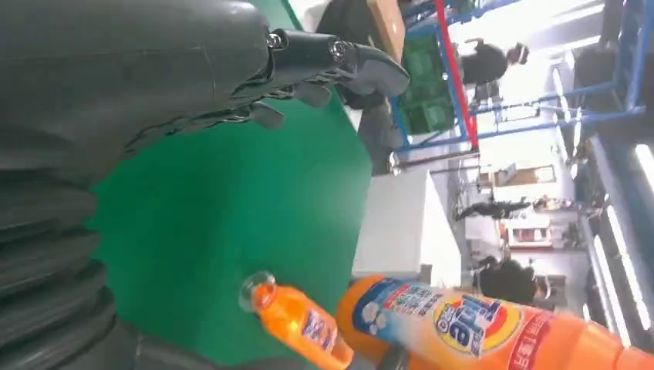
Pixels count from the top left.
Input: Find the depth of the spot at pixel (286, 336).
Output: 20.9in
